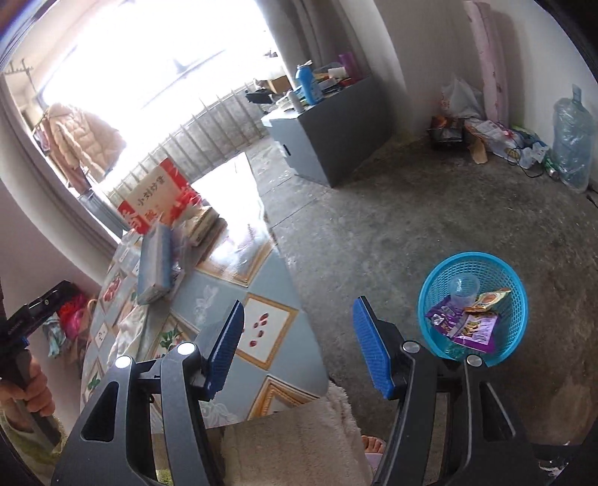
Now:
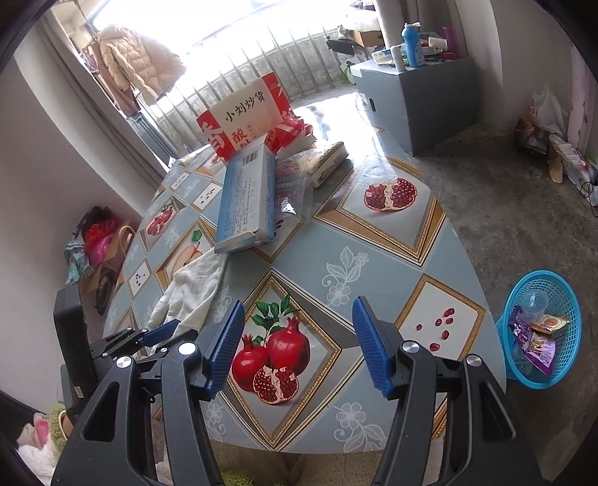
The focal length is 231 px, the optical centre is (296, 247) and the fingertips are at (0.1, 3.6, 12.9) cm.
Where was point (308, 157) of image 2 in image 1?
[186, 225]
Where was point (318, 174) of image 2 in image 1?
[195, 236]
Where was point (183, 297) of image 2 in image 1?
[125, 340]
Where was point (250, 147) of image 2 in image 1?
[154, 224]
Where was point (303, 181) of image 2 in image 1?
[184, 244]
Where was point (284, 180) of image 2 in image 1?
[175, 245]
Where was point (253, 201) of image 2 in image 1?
[153, 264]
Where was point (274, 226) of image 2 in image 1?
[170, 279]
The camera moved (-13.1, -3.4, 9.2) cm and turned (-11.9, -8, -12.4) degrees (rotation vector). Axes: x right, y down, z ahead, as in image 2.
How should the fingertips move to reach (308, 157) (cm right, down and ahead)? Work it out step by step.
Match in image 1: (186, 225)
Lens distortion: too large to triangulate
Depth by eye ≈ 27.6 cm
Right of the camera ≈ 1.4 cm
Down from the camera ≈ -11.3 cm
From the fingertips = (right, down, depth) - fingertips = (1.4, -11.3, 27.6) - (0.1, 3.6, 12.9) = (1.3, -14.9, 14.7) cm
Between the fingers? no
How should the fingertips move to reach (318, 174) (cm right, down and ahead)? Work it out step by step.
Match in image 1: (195, 236)
Lens distortion: too large to triangulate
Depth by eye ≈ 27.7 cm
Right of the camera ≈ 2.7 cm
Down from the camera ≈ -9.1 cm
From the fingertips = (right, down, depth) - fingertips = (2.7, -9.1, 27.7) - (0.1, 3.6, 12.9) = (2.6, -12.7, 14.8) cm
Between the fingers? no
